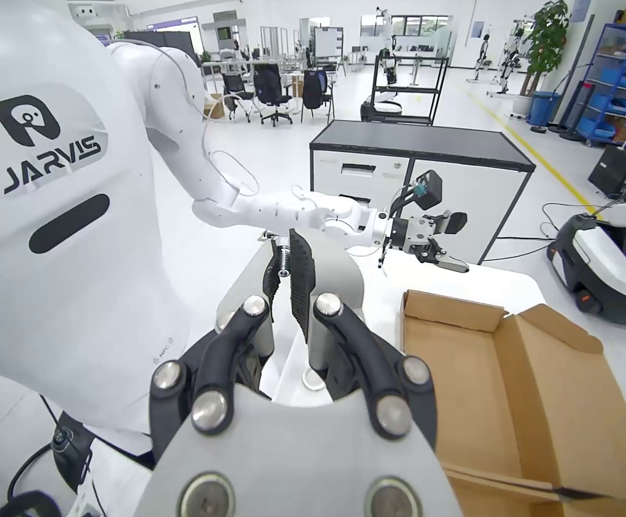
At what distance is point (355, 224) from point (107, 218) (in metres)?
0.374

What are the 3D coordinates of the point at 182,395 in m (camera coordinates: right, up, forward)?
(-0.037, -0.038, 0.066)

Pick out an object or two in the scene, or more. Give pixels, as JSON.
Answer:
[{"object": "bolt", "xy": [281, 258]}]

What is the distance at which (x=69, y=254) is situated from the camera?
0.645 feet

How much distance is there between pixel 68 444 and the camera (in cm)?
66.5

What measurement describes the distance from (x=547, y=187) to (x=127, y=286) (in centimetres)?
337.6

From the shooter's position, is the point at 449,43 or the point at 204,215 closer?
the point at 204,215

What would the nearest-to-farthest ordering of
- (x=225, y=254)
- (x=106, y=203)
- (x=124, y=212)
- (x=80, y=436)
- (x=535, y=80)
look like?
(x=106, y=203), (x=124, y=212), (x=80, y=436), (x=225, y=254), (x=535, y=80)

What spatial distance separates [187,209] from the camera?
2.123 metres

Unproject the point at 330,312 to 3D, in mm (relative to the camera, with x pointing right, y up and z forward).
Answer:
(5, -18, 84)

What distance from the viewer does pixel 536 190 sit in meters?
2.294

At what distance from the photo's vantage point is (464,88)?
4.965 m

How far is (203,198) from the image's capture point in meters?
0.505

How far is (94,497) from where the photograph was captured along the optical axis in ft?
1.884

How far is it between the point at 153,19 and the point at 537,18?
23.297 ft

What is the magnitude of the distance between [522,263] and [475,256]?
0.978 meters

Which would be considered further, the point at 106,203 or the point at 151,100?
the point at 151,100

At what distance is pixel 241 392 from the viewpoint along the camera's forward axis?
0.063 metres
